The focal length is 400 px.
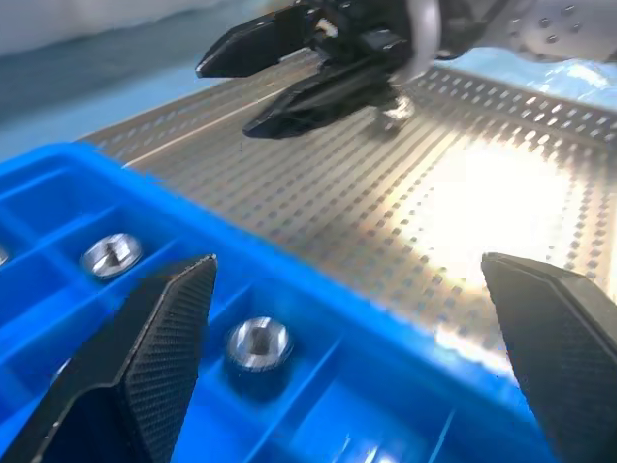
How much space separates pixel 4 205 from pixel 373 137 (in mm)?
323

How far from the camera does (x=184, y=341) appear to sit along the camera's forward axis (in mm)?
81

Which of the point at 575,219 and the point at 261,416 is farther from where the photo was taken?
the point at 575,219

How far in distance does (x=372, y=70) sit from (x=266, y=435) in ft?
0.55

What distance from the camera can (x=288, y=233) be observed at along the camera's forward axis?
0.989 ft

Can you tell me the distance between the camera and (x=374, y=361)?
178mm

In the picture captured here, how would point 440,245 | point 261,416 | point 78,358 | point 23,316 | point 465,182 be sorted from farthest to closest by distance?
point 465,182 → point 440,245 → point 23,316 → point 261,416 → point 78,358

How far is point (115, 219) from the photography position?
24.9 centimetres

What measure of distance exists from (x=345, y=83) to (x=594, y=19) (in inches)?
5.71

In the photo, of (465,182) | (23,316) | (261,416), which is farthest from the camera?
(465,182)

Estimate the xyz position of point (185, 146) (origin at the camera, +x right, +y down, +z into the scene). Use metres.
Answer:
(-0.123, -0.085, 0.394)

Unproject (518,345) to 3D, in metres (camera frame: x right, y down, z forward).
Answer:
(0.047, 0.025, 0.087)

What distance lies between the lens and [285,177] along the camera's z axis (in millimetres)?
359

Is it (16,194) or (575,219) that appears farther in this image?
(575,219)

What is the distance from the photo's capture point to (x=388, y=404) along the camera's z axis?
184 millimetres

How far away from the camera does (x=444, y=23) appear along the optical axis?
197 millimetres

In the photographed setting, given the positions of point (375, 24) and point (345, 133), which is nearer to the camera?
point (375, 24)

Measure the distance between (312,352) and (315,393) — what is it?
0.02m

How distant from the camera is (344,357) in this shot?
0.618ft

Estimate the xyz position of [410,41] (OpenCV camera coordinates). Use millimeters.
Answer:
(49, -91, 187)

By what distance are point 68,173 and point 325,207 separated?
189 millimetres

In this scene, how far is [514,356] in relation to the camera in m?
0.09

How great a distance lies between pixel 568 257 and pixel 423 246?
4.20 inches
